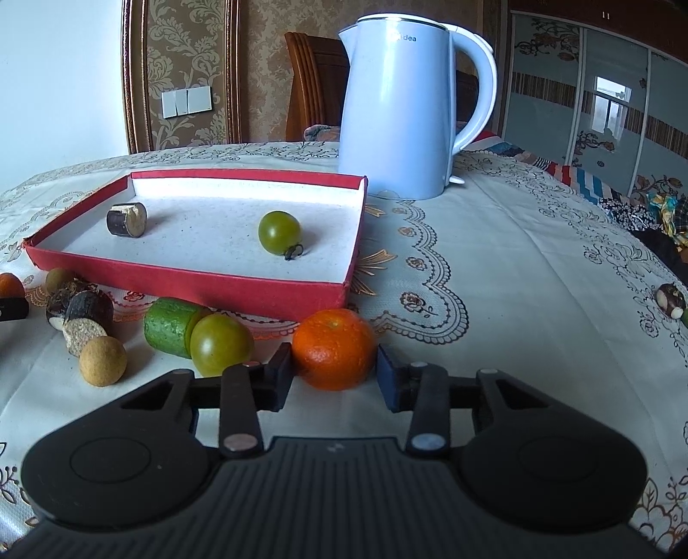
Keeping the small green round fruit at pixel (220, 342) visible while masking the orange at pixel (333, 344), from which side of the image should a card slide in: right or left? Answer: right
Scanning the image like a line of Arabic text, which would you come to first, the orange at pixel (333, 344) or the small green round fruit at pixel (220, 342)? Answer: the orange
If you ran np.fliplr on the photo, which side would the tray at pixel (199, 251) appear on, right or left? Answer: right
